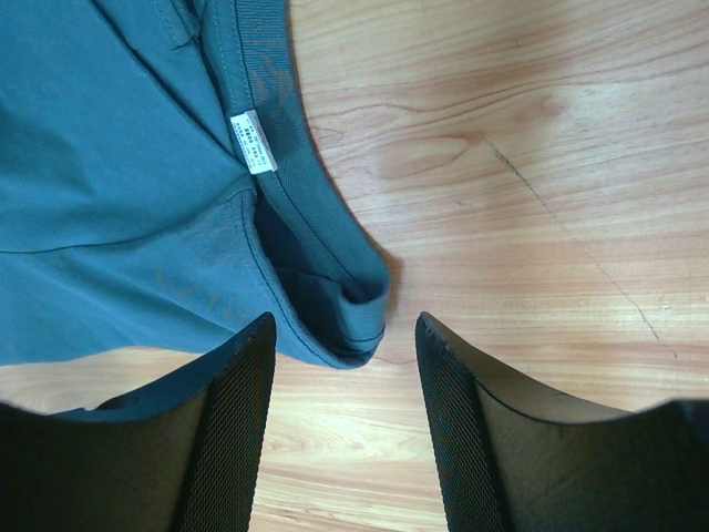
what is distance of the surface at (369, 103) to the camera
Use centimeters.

approximately 17.0 cm

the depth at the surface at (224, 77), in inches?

approximately 7.0 in

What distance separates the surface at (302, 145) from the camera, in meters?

approximately 0.186 m

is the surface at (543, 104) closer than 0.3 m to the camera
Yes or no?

yes

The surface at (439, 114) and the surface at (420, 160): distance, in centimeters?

approximately 2.0 cm

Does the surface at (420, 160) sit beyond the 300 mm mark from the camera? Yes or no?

no

